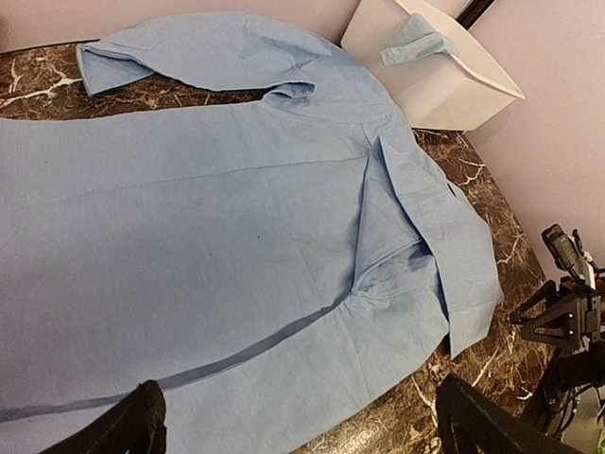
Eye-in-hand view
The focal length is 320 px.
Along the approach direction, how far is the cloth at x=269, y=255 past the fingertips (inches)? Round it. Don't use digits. Eight inches
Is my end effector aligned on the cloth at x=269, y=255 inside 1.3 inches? No
